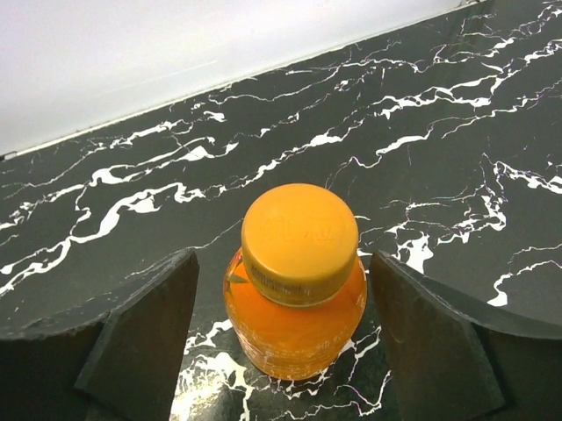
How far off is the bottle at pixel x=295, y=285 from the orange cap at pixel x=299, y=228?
19 millimetres
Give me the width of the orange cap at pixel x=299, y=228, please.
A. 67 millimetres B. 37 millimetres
B
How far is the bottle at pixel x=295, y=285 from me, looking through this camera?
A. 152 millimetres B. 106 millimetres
B
